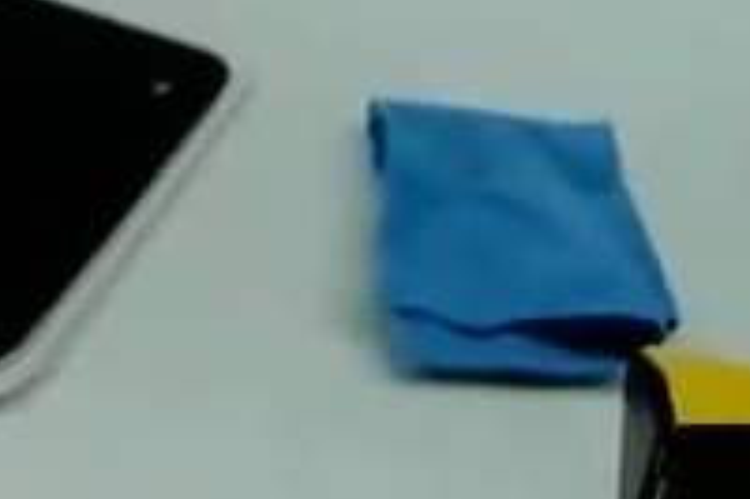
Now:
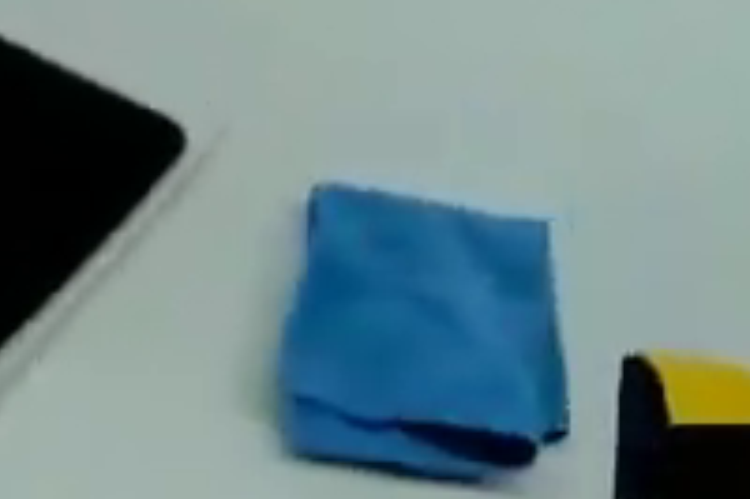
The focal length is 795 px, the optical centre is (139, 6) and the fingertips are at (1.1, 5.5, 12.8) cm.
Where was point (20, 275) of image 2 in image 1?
[69, 217]
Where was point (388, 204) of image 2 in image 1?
[449, 116]
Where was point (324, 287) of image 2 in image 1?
[407, 198]
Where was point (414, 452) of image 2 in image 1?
[532, 355]
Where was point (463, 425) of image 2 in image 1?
[591, 314]
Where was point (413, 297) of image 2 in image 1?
[496, 201]
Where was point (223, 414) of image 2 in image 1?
[315, 337]
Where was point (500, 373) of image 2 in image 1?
[602, 265]
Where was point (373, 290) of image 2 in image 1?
[455, 198]
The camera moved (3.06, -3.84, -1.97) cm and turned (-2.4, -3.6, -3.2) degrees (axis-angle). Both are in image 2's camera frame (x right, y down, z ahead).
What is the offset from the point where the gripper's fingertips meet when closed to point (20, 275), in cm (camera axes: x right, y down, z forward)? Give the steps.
Match in image 1: (69, 217)
Lens distortion: too large to triangulate
Depth ≈ 25.7 cm
Right of the camera ≈ -4.1 cm
Down from the camera ≈ 9.1 cm
Offset = (right, down, depth) − fingertips = (-4.1, 9.1, 25.7) − (1.1, 5.5, 12.8) = (-5.2, 3.6, 12.9) cm
If I closed now, would that point be between the fingertips? no
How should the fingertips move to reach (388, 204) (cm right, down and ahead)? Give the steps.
Match in image 1: (449, 116)
Lens distortion: large, but it has little effect on this depth
Without the rotation = (449, 116) rotated by (2.4, 3.6, 3.2) degrees = (500, 104)
Shift in x = 500 − 388 = 112 px
Pixels from centre = 500 − 139 = 361 px
Depth = (focal length × move right − pixels from centre × move ahead) ÷ shift = (795 × 3.06 − 361 × (-1.97)) ÷ 112 = (2432.7 − (-711.17)) ÷ 112 = 3143.87 ÷ 112 = 28.1 cm
Right of the camera ≈ 9.3 cm
Down from the camera ≈ 7.4 cm
Offset = (right, down, depth) − fingertips = (9.3, 7.4, 28.1) − (1.1, 5.5, 12.8) = (8.2, 1.9, 15.3) cm
If I closed now, would that point be between the fingertips? no
